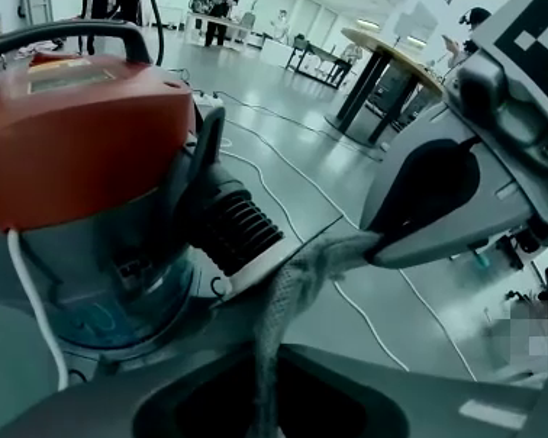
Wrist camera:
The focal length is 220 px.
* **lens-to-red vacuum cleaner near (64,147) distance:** 0.108 meters
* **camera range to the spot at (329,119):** 1.998 meters
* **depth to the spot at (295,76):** 3.289 meters
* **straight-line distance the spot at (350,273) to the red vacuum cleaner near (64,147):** 0.761 meters
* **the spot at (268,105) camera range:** 1.622 meters
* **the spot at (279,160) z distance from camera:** 1.054 meters
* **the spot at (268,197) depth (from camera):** 0.826 meters
